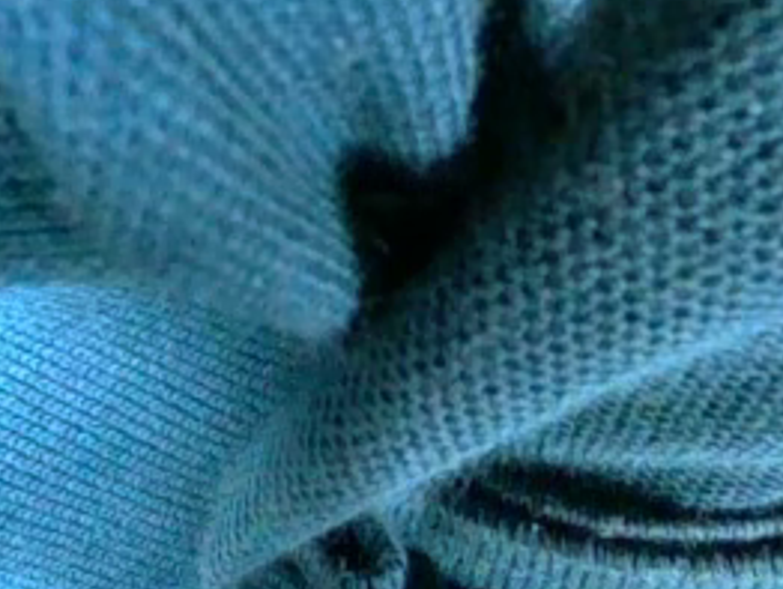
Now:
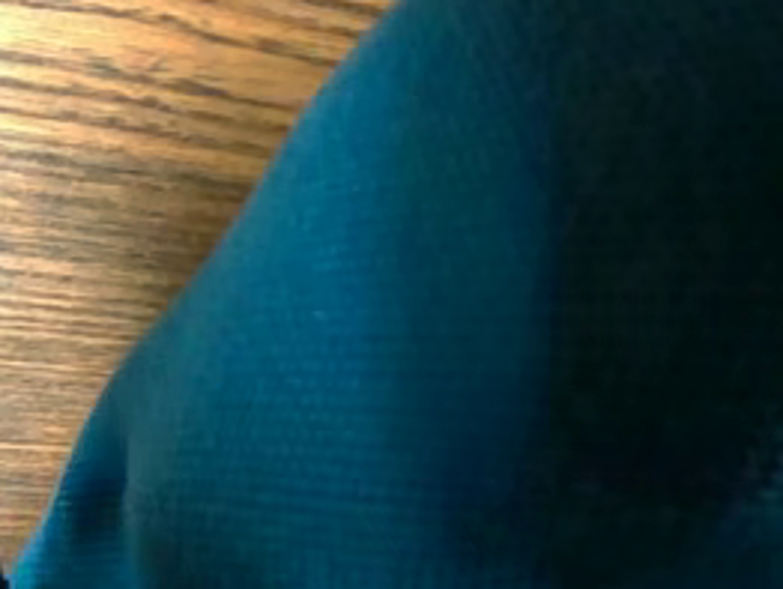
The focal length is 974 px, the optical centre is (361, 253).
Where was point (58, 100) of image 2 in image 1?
out of view
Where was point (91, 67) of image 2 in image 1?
out of view
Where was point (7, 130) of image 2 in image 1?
out of view
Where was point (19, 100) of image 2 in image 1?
out of view
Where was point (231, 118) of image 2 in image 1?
out of view
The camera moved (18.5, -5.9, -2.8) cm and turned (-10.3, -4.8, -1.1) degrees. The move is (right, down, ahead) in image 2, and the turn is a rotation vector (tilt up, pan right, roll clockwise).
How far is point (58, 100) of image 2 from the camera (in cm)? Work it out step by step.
Match in image 1: out of view, so can't triangulate
Estimated depth ≈ 9.9 cm
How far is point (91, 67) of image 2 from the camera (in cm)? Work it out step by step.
Match in image 1: out of view, so can't triangulate
Estimated depth ≈ 9.7 cm
